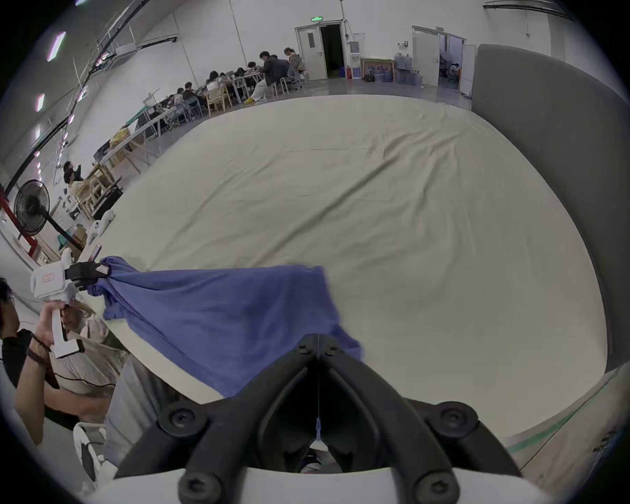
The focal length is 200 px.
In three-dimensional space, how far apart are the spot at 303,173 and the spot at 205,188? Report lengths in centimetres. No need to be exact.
approx 28 cm
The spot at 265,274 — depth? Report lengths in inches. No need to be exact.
The spot at 265,274 sits about 11 in away.
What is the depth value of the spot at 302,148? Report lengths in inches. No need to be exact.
Roughly 21 in from the viewpoint.
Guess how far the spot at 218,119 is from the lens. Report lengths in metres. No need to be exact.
About 1.11 m.
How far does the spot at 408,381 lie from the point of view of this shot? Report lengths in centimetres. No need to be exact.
18 cm or so.
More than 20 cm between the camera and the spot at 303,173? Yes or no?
yes
